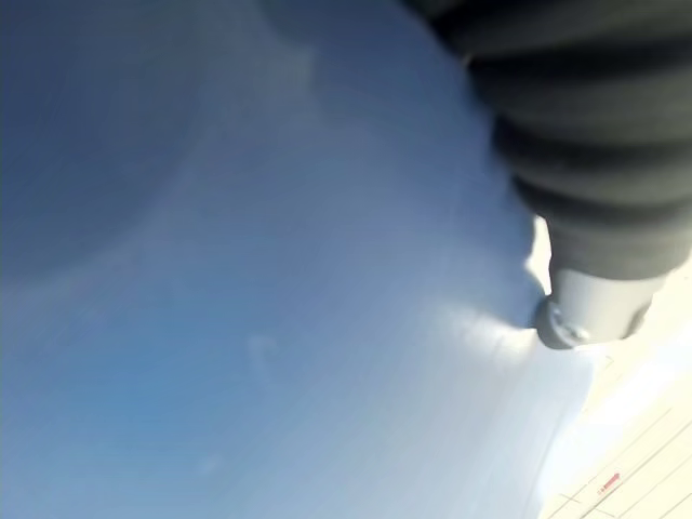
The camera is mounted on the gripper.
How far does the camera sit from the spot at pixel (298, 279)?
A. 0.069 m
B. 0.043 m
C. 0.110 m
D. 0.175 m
A
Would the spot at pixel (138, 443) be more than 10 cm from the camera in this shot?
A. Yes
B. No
B
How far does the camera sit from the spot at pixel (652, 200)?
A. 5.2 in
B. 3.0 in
B
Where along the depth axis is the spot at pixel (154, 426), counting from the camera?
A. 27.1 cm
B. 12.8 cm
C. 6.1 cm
C
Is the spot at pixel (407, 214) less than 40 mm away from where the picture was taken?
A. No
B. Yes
A
